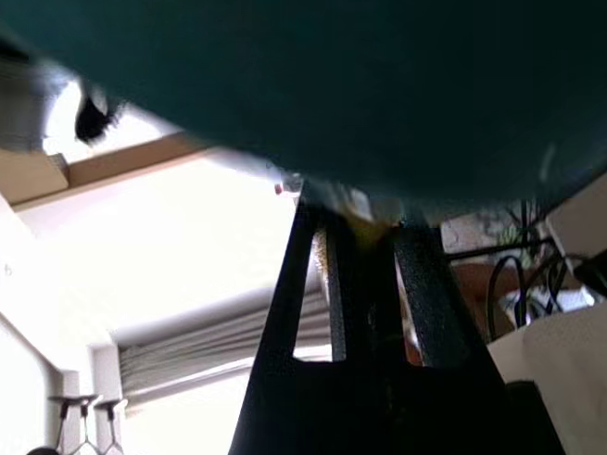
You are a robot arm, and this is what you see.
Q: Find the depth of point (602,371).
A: About 26 cm from the camera.
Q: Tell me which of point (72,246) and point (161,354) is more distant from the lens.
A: Point (161,354), by depth.
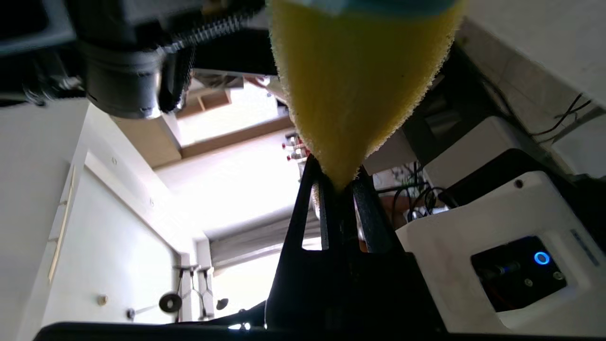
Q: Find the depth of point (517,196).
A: About 32 cm from the camera.
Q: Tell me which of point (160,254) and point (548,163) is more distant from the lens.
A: Point (160,254), by depth.
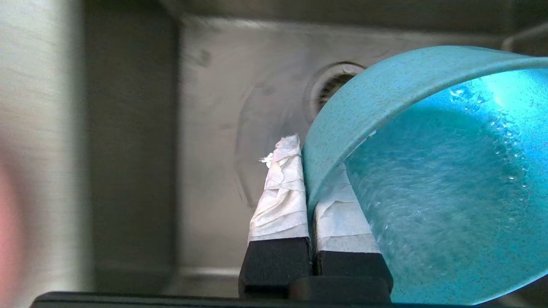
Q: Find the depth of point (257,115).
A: About 40 cm from the camera.
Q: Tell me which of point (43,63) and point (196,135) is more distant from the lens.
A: Point (196,135), by depth.
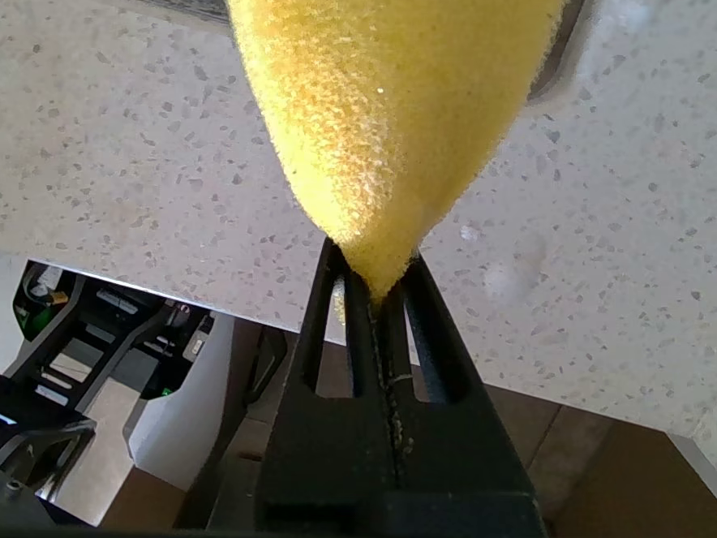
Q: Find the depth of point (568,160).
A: About 19 cm from the camera.
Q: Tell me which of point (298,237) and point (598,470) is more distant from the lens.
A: Point (598,470), by depth.
